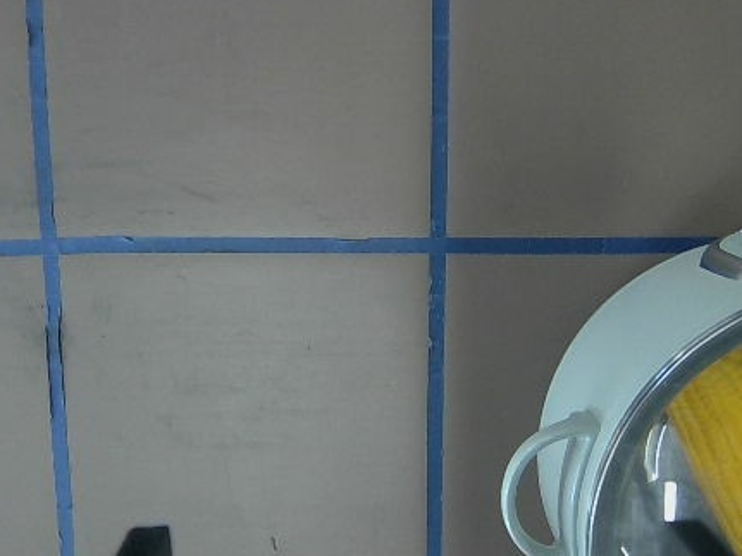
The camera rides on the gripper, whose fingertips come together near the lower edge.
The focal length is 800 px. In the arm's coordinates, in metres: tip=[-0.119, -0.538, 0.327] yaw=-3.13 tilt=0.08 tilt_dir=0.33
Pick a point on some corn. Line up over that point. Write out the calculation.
Corn: at (727, 417)
Going straight down, the gripper lands at: (409, 281)
Gap right in the image ≈ 0.152 m
Gap up in the image ≈ -0.051 m
Image right, in the arm's axes = (cos(yaw), sin(yaw)) = (cos(-3.13), sin(-3.13)) = (-1.000, -0.012)
Image up, in the arm's axes = (-sin(yaw), cos(yaw)) = (0.012, -1.000)
Move = gap right * image right + gap up * image up = 0.152 * (-1.000, -0.012) + (-0.051) * (0.012, -1.000) = (-0.153, 0.049) m
Target = tip + move = (-0.119, -0.538) + (-0.153, 0.049) = (-0.272, -0.489) m
Length of the move = sqrt((-0.153)^2 + 0.049^2) = 0.161 m
Lined up before the move (within 0.02 m)? 0.161 >= 0.02, so no
